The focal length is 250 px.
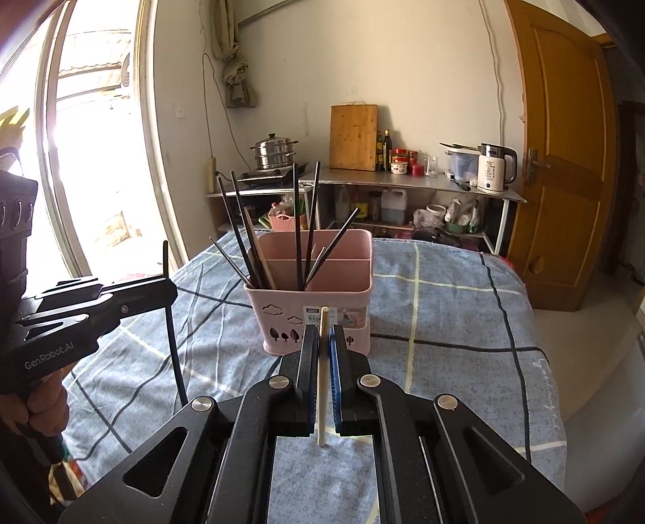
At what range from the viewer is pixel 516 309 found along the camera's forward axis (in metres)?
0.329

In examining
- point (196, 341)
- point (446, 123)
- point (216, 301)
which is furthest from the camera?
point (446, 123)

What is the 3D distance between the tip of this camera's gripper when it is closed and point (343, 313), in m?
0.147

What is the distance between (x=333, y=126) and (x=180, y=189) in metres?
1.034

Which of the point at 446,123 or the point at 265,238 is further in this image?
the point at 446,123

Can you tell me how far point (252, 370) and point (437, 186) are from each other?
1133 mm

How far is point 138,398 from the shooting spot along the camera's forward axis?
244 mm

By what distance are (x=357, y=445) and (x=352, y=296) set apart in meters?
0.160

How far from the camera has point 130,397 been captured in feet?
0.797

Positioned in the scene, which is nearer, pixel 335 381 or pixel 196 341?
pixel 335 381

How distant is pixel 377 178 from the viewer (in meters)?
1.230

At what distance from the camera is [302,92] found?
53.95 inches

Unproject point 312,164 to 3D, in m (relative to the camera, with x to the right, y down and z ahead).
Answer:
(-0.060, -0.737, 1.618)

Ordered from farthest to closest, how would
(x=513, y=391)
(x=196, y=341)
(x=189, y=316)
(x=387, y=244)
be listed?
(x=387, y=244), (x=189, y=316), (x=196, y=341), (x=513, y=391)

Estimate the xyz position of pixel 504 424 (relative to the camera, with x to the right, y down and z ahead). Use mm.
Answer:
(207, 173, 179)

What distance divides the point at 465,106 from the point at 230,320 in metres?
1.647

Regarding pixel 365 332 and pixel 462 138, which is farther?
pixel 462 138

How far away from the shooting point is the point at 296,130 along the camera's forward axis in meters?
1.532

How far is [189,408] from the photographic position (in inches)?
2.42

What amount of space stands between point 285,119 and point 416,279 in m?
1.580

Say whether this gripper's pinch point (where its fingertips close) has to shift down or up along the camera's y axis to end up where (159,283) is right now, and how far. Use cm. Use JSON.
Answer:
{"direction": "up", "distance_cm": 2.9}

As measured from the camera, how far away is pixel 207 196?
1.442 meters

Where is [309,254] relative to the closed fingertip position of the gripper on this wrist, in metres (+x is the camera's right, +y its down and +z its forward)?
(-0.014, -0.056, 0.165)

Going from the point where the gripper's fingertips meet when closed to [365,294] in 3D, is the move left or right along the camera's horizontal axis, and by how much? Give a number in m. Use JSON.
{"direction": "right", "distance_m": 0.046}

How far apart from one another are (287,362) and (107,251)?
165.61 inches

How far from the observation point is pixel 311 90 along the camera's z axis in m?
1.347

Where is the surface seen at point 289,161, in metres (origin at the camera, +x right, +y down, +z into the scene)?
(-0.191, -0.662, 1.397)
